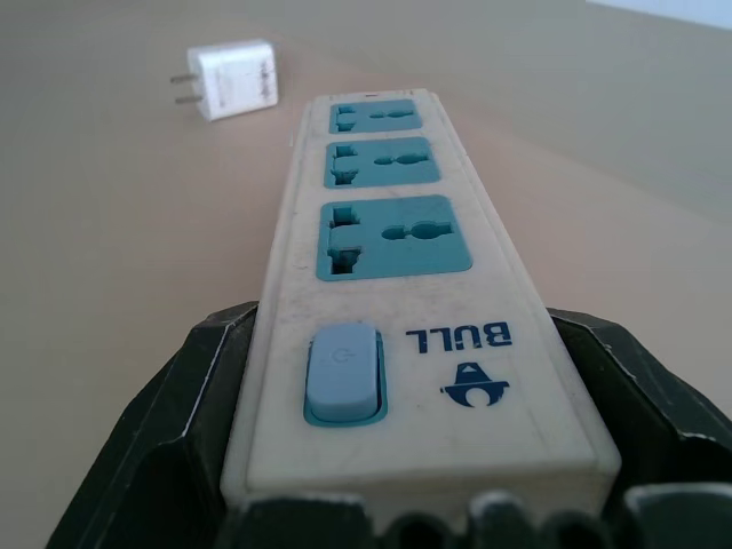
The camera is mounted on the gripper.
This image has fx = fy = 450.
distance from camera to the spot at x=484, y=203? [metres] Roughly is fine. 0.11 metres
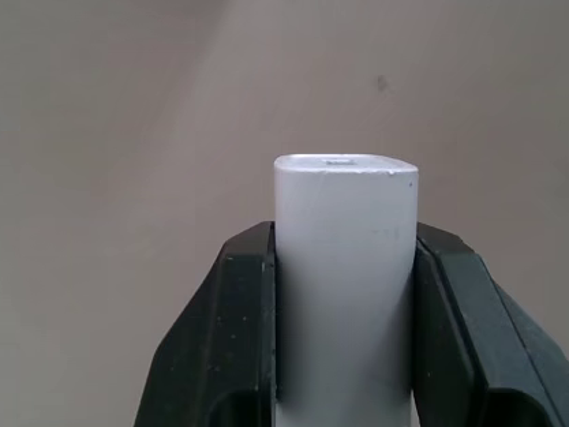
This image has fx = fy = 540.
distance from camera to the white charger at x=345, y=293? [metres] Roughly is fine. 0.08 metres
